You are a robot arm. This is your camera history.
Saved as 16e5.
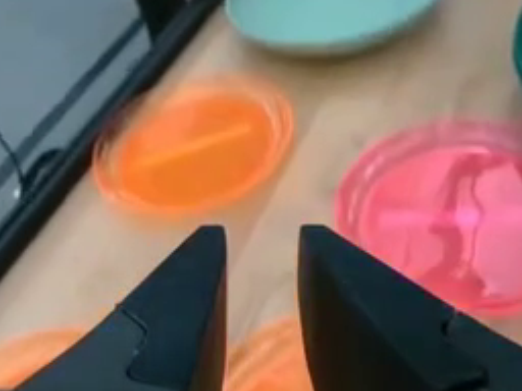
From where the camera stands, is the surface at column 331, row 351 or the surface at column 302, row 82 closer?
The surface at column 331, row 351
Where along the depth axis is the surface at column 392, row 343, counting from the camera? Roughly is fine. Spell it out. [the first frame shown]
Seven centimetres
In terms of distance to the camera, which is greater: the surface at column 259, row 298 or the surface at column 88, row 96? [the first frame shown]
The surface at column 88, row 96
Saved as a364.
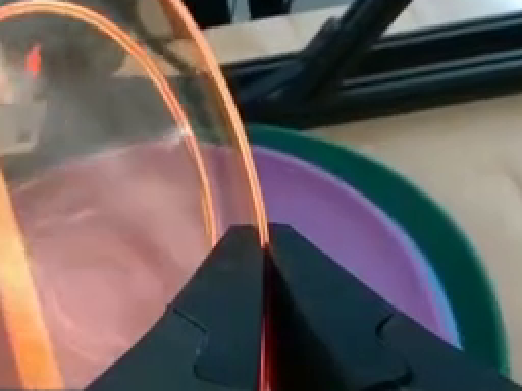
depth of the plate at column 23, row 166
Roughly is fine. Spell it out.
Fourteen centimetres
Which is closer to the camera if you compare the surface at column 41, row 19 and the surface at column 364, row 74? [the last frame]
The surface at column 41, row 19
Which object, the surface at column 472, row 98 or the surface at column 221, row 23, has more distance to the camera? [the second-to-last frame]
The surface at column 221, row 23
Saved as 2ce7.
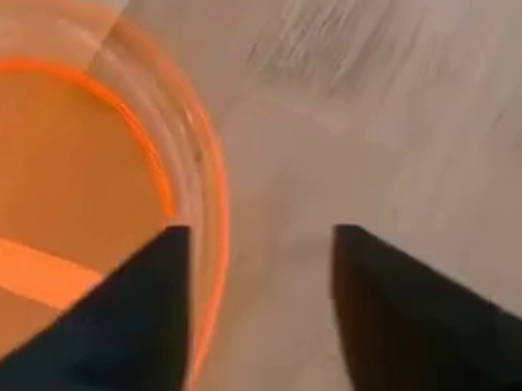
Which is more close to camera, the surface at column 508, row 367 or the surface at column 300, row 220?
The surface at column 508, row 367
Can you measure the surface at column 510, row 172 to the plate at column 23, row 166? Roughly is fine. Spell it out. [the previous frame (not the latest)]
Twenty-nine centimetres
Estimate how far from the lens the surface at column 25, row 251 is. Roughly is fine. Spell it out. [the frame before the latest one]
Fourteen centimetres
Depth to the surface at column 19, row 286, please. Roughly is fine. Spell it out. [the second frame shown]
Fourteen centimetres
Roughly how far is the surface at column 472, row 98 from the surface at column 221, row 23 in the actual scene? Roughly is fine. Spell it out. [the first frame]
Twenty-seven centimetres
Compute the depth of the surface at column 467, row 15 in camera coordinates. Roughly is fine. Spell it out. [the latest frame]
Eighteen centimetres
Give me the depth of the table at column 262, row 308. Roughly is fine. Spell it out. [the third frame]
Seventeen centimetres
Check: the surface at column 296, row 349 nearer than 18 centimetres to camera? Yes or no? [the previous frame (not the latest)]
Yes
